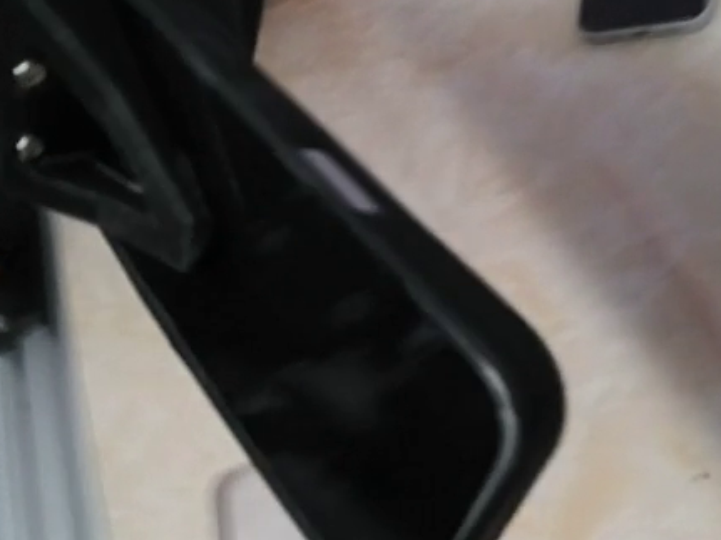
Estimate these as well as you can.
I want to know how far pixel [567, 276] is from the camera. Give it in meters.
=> The camera is 0.365 m from pixel [567, 276].
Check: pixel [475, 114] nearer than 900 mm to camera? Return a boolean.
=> true
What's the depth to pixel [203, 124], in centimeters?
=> I'd estimate 16.1 cm.
